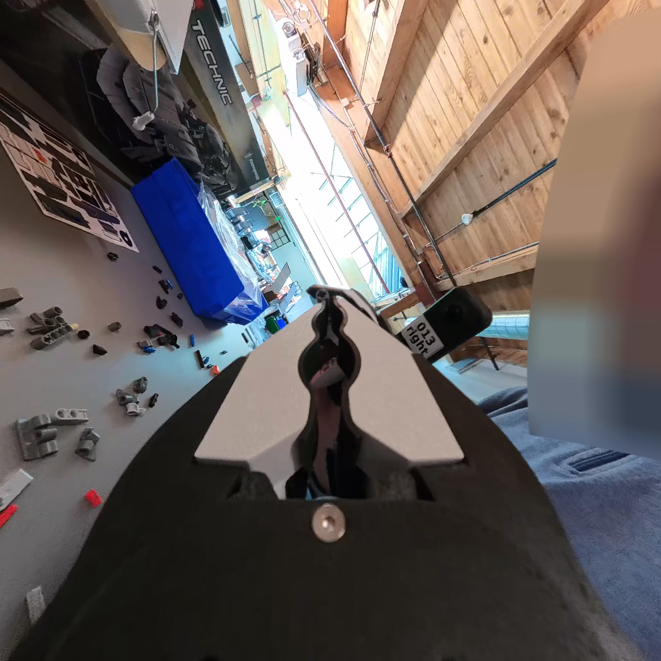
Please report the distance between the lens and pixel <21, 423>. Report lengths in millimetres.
157mm.
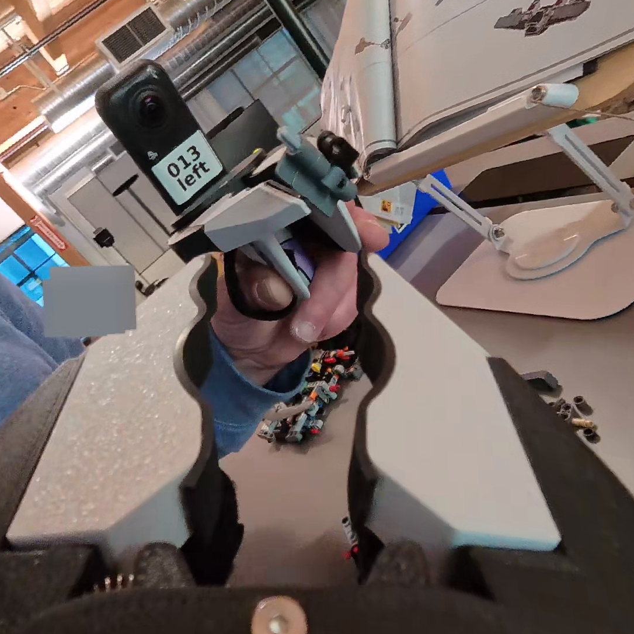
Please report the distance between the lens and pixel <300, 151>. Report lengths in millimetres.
150mm.
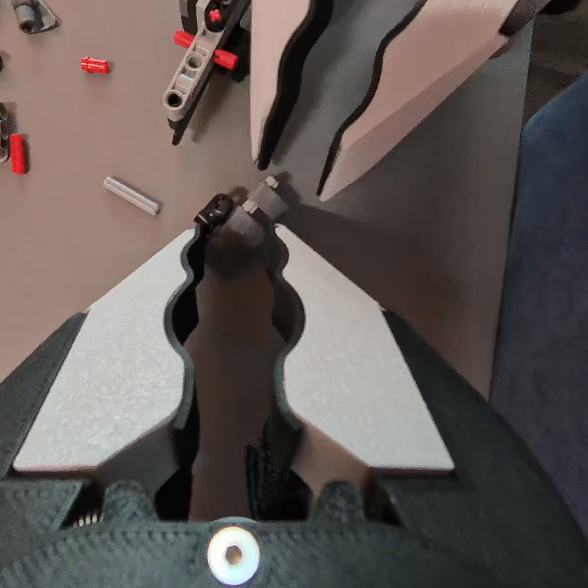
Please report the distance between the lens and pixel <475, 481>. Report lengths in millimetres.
67mm.
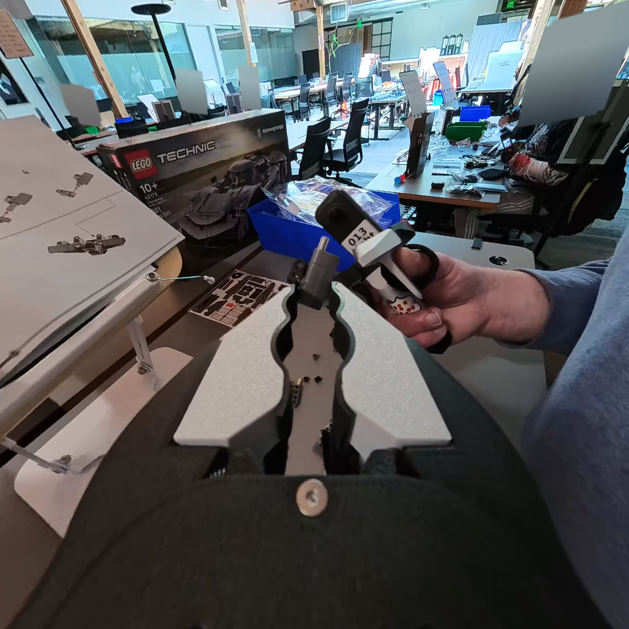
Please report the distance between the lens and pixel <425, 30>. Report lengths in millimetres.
4960mm.
